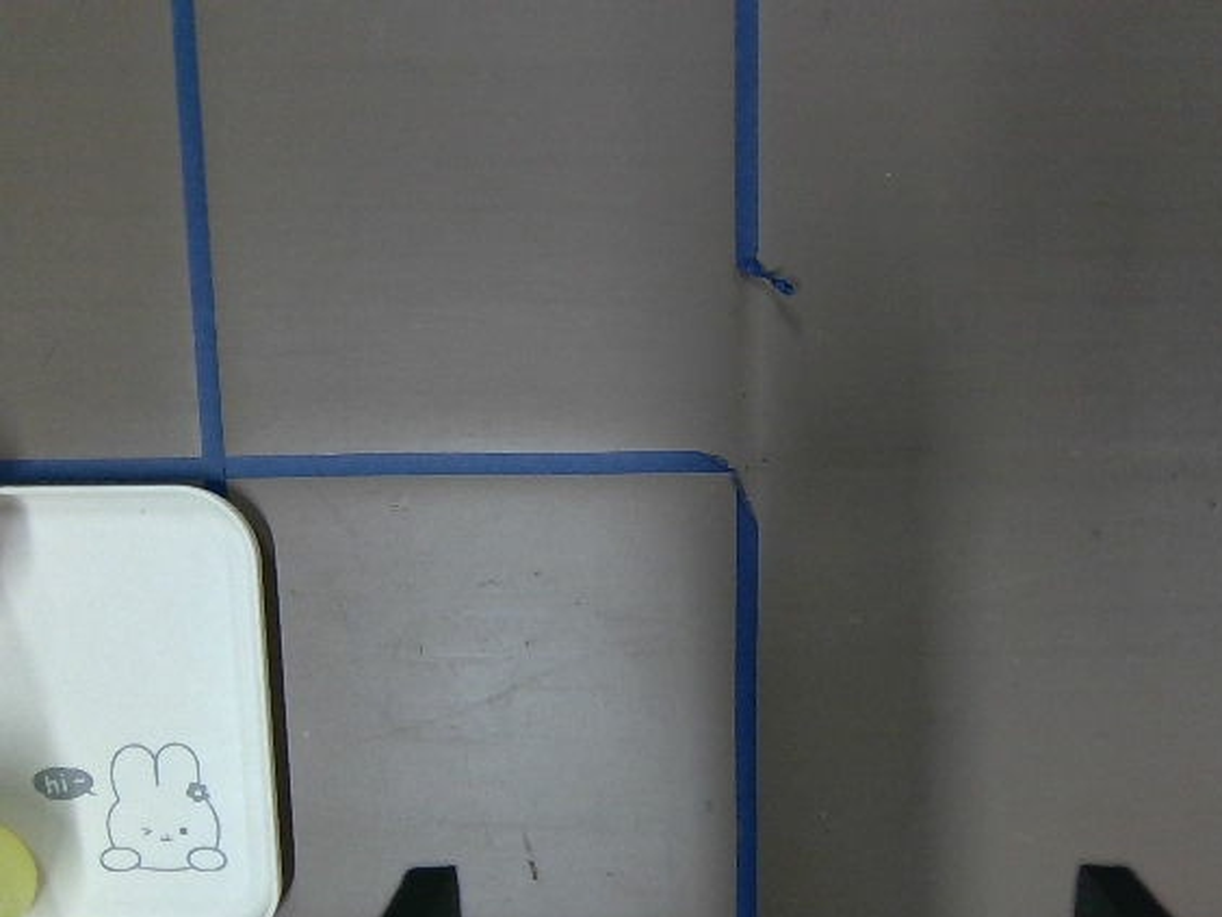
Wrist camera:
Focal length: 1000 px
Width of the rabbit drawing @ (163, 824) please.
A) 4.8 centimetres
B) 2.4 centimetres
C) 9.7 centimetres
A
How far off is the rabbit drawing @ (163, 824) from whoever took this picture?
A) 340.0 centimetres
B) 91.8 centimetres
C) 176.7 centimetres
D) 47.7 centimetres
D
